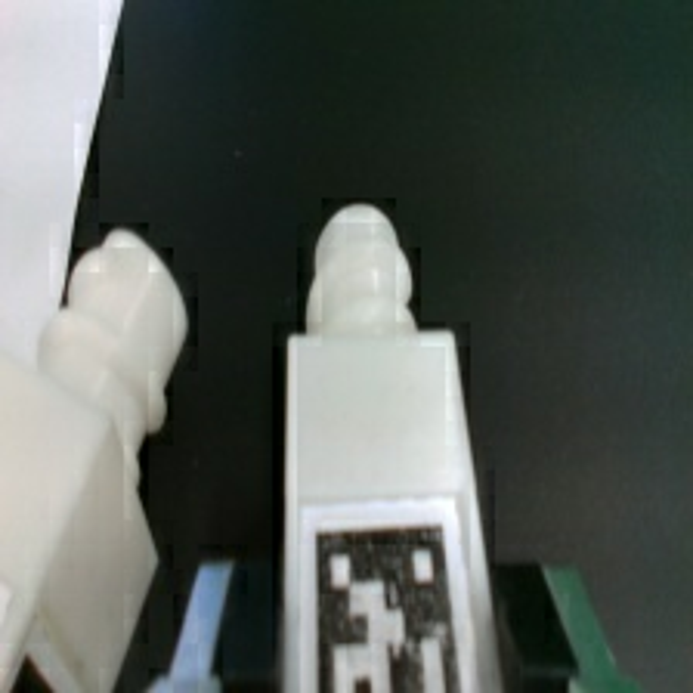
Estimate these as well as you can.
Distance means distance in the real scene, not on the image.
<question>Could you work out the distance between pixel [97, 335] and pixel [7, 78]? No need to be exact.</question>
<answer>The segment joining pixel [97, 335] and pixel [7, 78] has a length of 11 cm.</answer>
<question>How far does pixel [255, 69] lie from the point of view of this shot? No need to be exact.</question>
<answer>From the lens, pixel [255, 69] is about 17 cm away.</answer>
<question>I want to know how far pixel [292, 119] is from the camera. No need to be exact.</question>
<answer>Relative to the camera, pixel [292, 119] sits at a depth of 16 cm.</answer>
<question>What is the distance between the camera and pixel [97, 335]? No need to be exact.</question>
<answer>The estimated depth of pixel [97, 335] from the camera is 8 cm.</answer>
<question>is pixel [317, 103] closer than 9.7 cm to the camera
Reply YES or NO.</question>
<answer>NO</answer>
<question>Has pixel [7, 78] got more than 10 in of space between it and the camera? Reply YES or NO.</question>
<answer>NO</answer>
